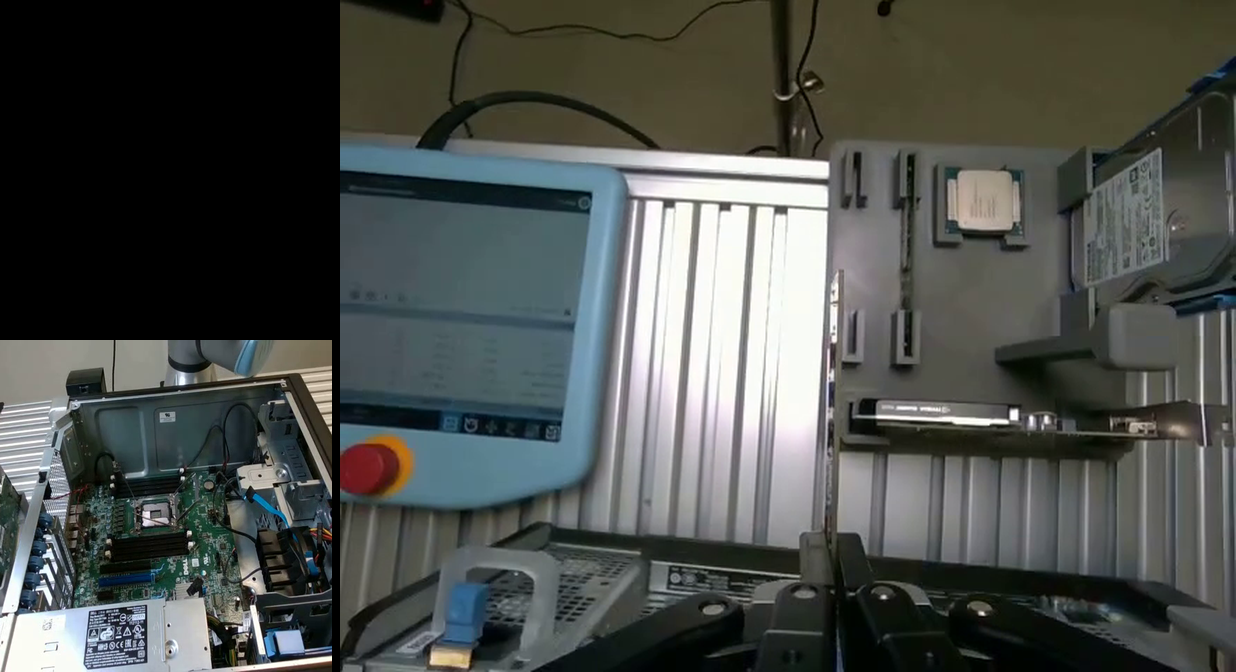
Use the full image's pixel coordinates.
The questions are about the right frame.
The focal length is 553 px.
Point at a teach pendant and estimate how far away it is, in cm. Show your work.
Location: (466, 338)
Edge pixels: (463, 508), (483, 158)
Apparent span = √((483 − 463)² + (508 − 158)²) = 351 px
Real span ≈ 22.4 cm
Depth = focal length × real span / apparent span = 553 × 22.4 / 351 = 35.3 cm
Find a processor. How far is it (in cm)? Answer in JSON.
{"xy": [981, 200], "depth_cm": 37.1}
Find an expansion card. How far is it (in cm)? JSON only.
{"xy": [998, 417], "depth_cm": 29.5}
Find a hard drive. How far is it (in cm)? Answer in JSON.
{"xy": [1146, 209], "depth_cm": 29.6}
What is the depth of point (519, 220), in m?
0.361
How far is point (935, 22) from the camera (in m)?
1.325
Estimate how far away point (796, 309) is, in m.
0.387
